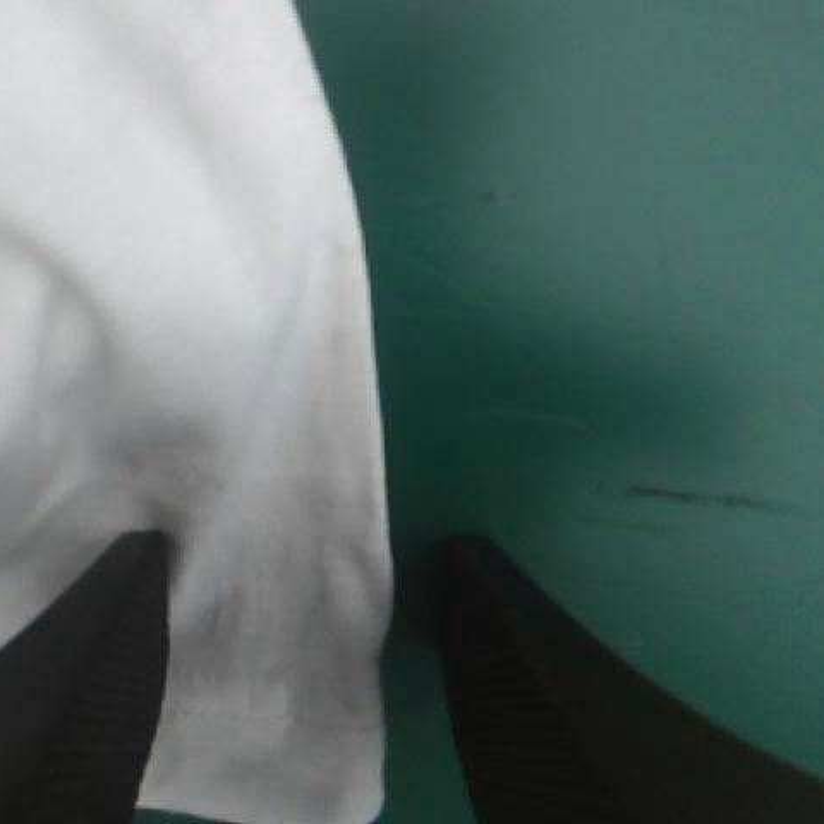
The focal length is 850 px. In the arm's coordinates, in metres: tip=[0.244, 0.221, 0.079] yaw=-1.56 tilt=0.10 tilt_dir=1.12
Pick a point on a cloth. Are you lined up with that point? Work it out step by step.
Cloth: pixel (282, 689)
Where the gripper would land: (304, 595)
Gap right in the picture ≈ -0.002 m
Gap up in the picture ≈ -0.013 m
Picture right, in the arm's axes = (cos(yaw), sin(yaw)) = (cos(-1.56), sin(-1.56)) = (0.011, -1.000)
Picture up, in the arm's axes = (-sin(yaw), cos(yaw)) = (1.000, 0.011)
Move = gap right × picture right + gap up × picture up = -0.002 × (0.011, -1.000) + (-0.013) × (1.000, 0.011) = (-0.013, 0.002) m
Target = tip + move = (0.244, 0.221) + (-0.013, 0.002) = (0.231, 0.223) m
Distance to move = √((-0.013)² + 0.002²) = 0.013 m
Lined up (within 0.02 m)? 0.013 < 0.02, so yes
